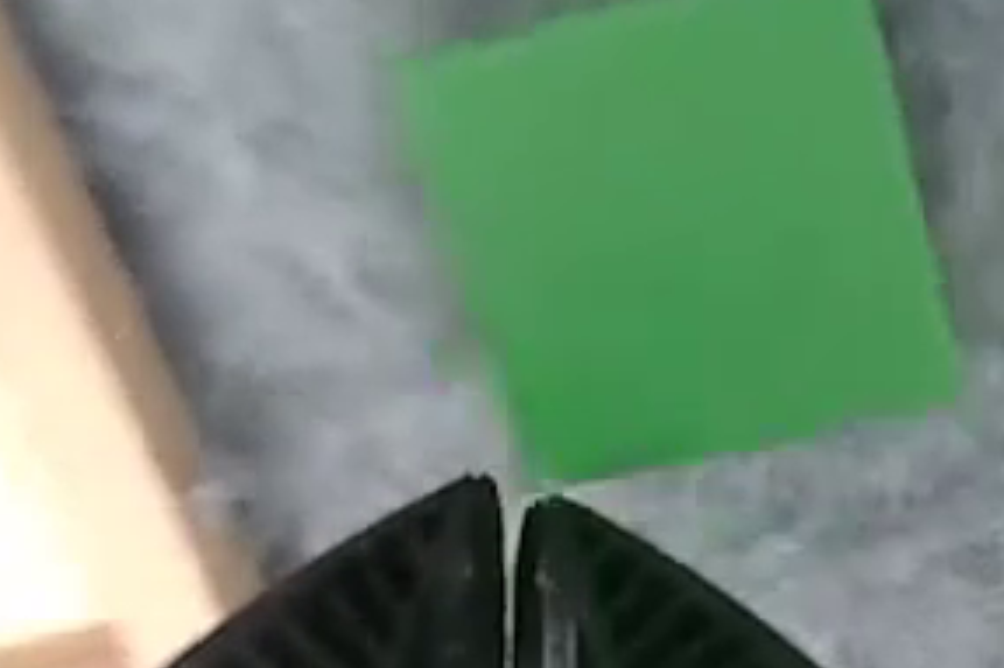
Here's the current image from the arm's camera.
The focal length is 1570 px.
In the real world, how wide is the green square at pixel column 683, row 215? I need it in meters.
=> The green square at pixel column 683, row 215: about 0.035m.
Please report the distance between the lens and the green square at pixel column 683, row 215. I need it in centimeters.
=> The camera is 11.8cm from the green square at pixel column 683, row 215.
